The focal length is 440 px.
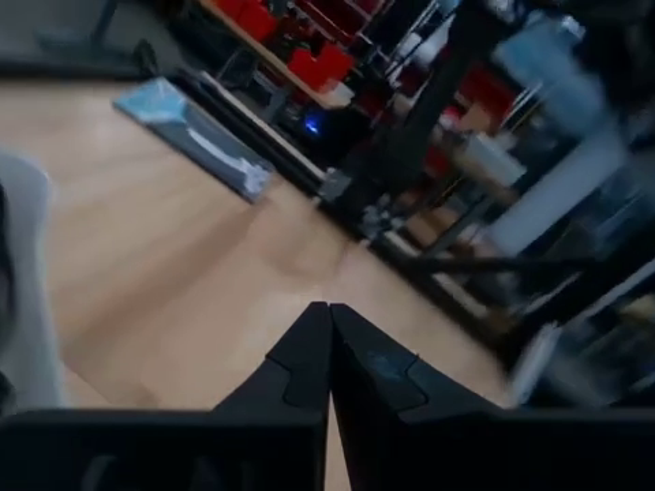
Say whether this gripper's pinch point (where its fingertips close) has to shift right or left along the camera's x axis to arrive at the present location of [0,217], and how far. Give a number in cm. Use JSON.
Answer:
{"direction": "left", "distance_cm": 18.2}

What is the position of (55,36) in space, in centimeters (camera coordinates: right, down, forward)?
(-170.3, -131.0, 262.1)

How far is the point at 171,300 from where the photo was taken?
35.1 cm

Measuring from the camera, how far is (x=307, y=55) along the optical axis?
2209 millimetres

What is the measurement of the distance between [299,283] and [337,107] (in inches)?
79.45

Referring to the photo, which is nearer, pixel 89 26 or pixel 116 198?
pixel 116 198

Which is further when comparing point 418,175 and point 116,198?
point 418,175

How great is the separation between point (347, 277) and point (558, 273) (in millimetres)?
350

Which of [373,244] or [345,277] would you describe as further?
[373,244]

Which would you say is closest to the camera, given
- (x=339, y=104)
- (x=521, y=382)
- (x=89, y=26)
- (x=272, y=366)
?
(x=272, y=366)

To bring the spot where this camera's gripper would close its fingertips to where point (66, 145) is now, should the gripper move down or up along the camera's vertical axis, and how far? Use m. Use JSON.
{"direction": "up", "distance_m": 0.118}

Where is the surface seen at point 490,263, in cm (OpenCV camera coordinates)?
(26.5, 3.1, 74.6)

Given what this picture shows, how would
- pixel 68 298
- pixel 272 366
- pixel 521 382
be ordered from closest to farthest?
pixel 272 366 < pixel 68 298 < pixel 521 382

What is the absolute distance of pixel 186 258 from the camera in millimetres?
406

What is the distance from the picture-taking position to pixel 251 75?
3.287 m

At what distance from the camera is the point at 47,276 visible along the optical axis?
11.30 inches

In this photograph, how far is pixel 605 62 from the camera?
0.388 m

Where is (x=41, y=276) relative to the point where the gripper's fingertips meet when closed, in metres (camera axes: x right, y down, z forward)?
(-0.153, -0.004, 0.111)

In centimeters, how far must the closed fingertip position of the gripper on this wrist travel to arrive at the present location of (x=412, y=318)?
57.2

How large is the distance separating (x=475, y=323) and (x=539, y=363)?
119mm

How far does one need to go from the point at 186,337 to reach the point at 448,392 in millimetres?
301

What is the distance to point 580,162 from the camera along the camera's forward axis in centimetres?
393.6

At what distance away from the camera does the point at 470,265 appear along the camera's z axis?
2.466ft

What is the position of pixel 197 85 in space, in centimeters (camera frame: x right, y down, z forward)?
(-23.3, -28.5, 77.1)

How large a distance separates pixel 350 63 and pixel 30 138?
6.800 feet

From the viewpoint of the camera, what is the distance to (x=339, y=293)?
566 mm

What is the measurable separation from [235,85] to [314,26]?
1118 millimetres
